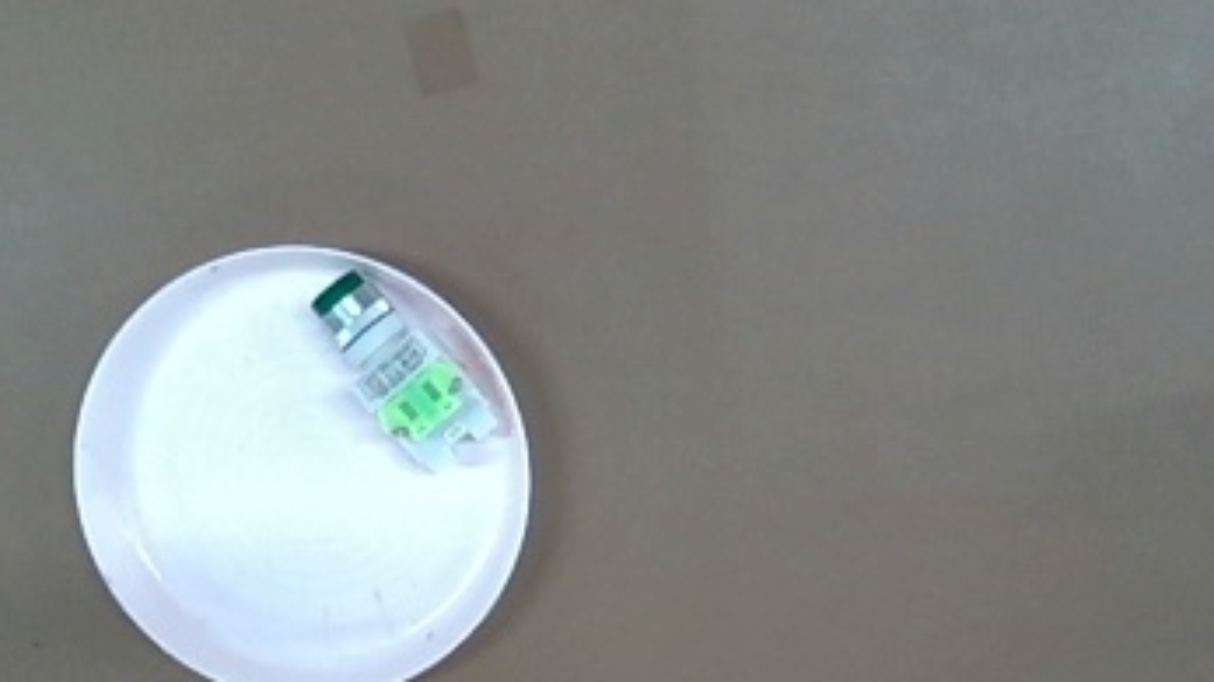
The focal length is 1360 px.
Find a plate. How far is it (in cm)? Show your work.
Pixel: (271, 540)
Edges: (75, 473), (530, 473)
Size in pixels = 530 - 75 = 455 px
Actual size ≈ 18.6 cm
Distance from the camera = focal length * actual size / size in pixels = 1360 * 18.6 / 455 = 55.6 cm
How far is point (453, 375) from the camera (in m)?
0.523
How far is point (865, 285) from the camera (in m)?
0.539
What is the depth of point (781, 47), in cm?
52.7
